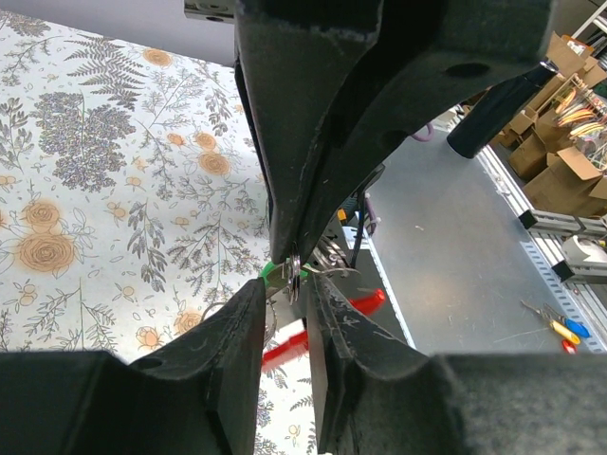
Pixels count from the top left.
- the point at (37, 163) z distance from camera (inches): 15.6
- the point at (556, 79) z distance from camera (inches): 125.6
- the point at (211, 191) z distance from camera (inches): 18.7
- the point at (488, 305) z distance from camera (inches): 22.3
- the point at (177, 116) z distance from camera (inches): 20.9
